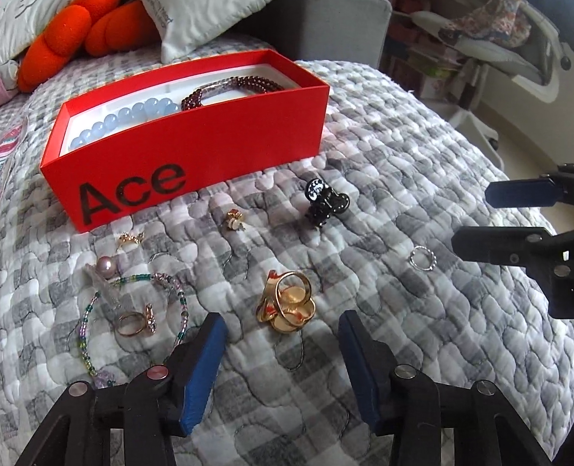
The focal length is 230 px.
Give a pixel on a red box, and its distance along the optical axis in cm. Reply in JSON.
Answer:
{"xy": [193, 168], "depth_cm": 16.2}

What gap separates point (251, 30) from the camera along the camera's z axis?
473 mm

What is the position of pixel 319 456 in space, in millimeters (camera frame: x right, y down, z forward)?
(13, 90, 86)

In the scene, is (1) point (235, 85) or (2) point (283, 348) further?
(1) point (235, 85)

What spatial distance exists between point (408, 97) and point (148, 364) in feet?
1.269

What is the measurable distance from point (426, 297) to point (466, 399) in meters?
0.085

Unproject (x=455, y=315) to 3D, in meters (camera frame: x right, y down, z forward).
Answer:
(0.093, 0.045, 0.130)

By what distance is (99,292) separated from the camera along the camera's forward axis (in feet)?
0.405

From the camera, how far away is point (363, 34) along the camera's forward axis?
1.294ft

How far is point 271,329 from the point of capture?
4.85 inches

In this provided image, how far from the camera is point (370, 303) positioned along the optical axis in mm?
134

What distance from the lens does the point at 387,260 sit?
15.1 centimetres

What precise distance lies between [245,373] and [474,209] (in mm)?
201

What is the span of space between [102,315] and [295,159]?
0.162m

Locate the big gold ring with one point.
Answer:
(290,305)

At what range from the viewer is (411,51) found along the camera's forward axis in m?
1.125

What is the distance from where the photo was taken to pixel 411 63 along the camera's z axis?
1.165 metres

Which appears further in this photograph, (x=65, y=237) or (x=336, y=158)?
(x=336, y=158)

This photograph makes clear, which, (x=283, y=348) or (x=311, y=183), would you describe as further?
(x=311, y=183)
